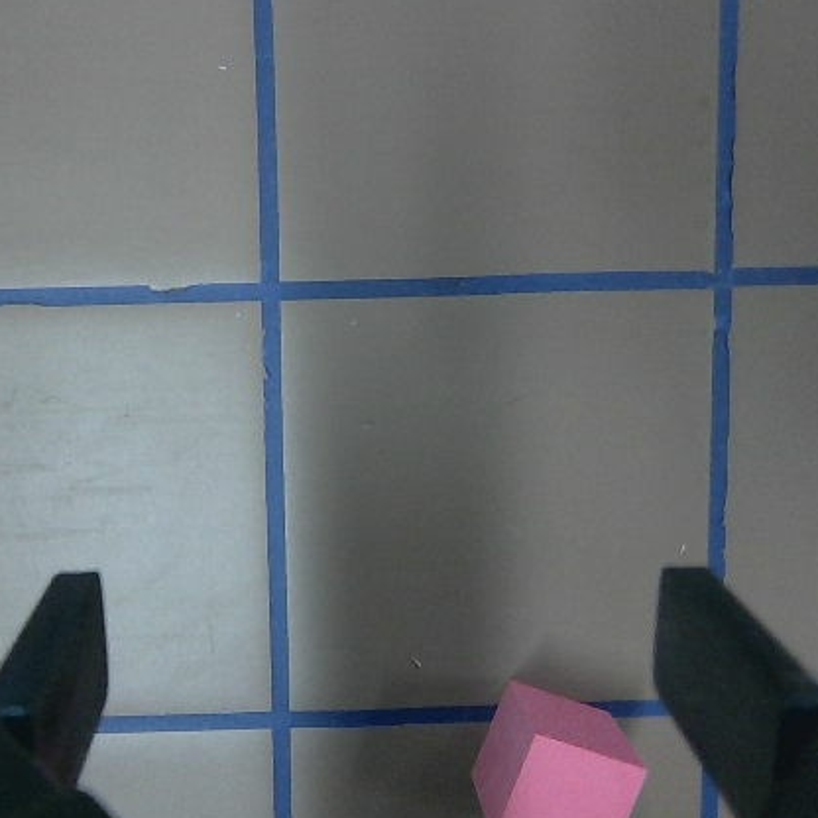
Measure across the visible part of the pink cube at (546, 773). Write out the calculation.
True span ≈ 7.9 cm
Opposite edges: (481, 752), (634, 803)
Span in the image = √((634 − 481)² + (803 − 752)²) = 161 px
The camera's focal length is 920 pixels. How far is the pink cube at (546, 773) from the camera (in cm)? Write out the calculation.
Distance from the camera = focal length × true span / span in the image = 920 × 7.9 / 161 = 45.1 cm
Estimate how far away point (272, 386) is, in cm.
48.6
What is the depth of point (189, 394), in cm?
48.6
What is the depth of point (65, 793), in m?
0.082
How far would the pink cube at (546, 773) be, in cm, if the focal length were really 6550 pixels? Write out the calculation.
Distance from the camera = focal length × true span / span in the image = 6550 × 7.9 / 161 = 321.4 cm
